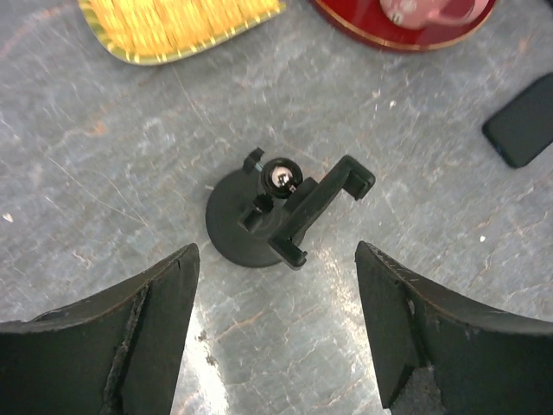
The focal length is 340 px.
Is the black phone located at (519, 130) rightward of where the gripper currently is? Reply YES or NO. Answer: YES.
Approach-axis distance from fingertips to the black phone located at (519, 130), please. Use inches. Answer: Ignoring sideways offset, the black phone located at (519, 130) is ahead of the fingertips along the gripper's pointing direction by 11.0 in.
